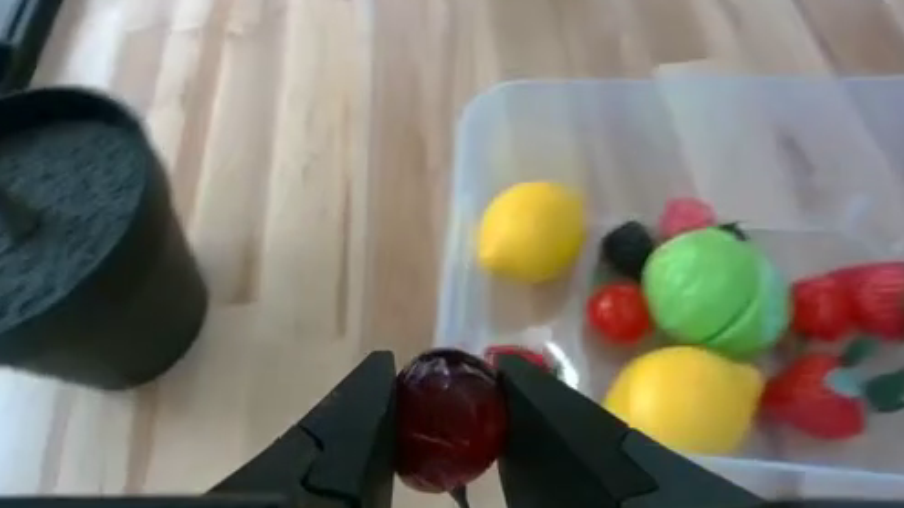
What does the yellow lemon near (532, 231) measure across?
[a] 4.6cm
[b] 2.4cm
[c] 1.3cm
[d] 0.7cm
[a] 4.6cm
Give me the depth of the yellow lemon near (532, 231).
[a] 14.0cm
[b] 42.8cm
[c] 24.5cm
[c] 24.5cm
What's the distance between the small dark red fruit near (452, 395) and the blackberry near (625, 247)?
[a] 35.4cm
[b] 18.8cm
[b] 18.8cm
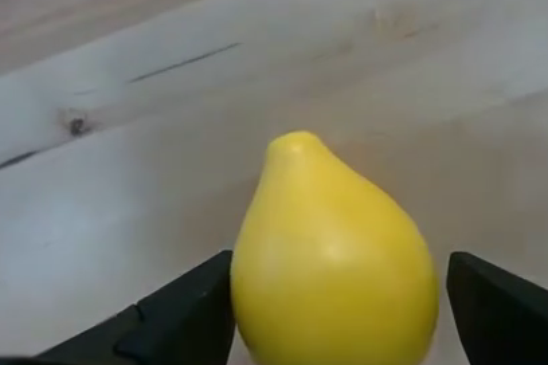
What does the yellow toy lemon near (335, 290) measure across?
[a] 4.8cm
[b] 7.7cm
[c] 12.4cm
[a] 4.8cm
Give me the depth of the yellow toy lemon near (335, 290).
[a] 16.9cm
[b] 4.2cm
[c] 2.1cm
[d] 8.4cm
[d] 8.4cm
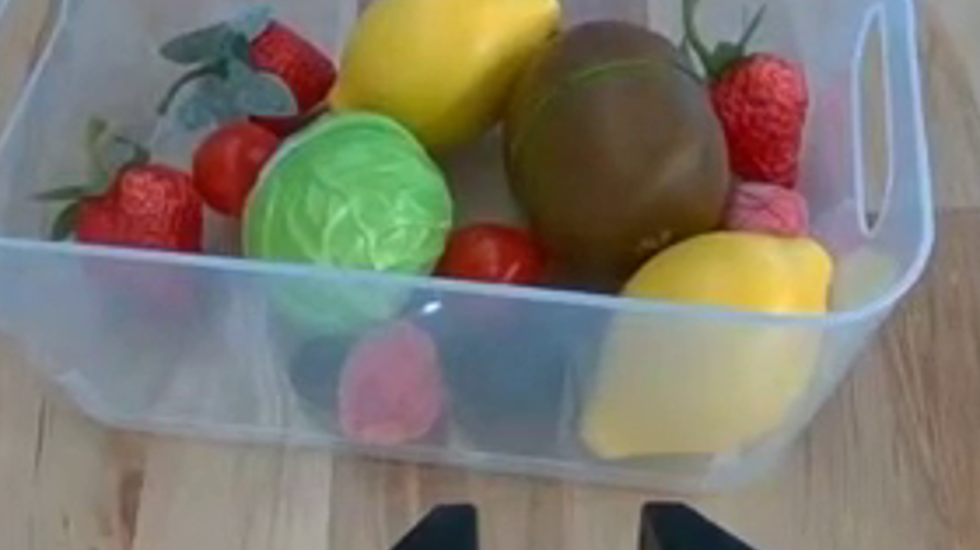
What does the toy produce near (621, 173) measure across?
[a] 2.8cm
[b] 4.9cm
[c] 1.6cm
[b] 4.9cm
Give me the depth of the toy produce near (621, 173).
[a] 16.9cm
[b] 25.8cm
[b] 25.8cm
